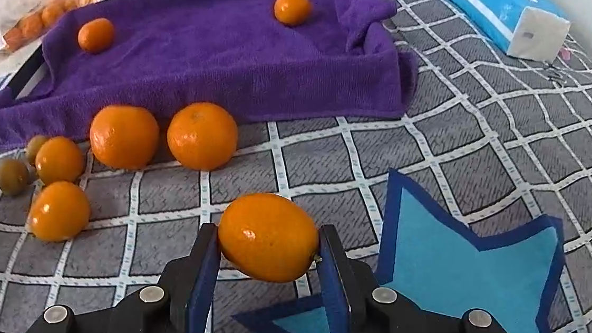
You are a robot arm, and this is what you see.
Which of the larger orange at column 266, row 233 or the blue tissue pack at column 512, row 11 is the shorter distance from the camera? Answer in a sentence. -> The nearer to the camera, of the larger orange at column 266, row 233 and the blue tissue pack at column 512, row 11, is the larger orange.
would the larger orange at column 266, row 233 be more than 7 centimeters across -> no
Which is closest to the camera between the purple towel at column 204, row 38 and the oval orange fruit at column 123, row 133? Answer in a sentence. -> Between the purple towel at column 204, row 38 and the oval orange fruit at column 123, row 133, the one closer to the camera is the oval orange fruit.
